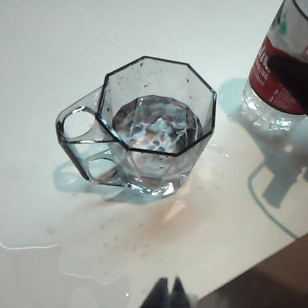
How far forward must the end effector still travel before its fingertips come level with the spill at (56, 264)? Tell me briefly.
11.7 centimeters.

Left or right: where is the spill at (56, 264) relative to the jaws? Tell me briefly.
My answer: left.

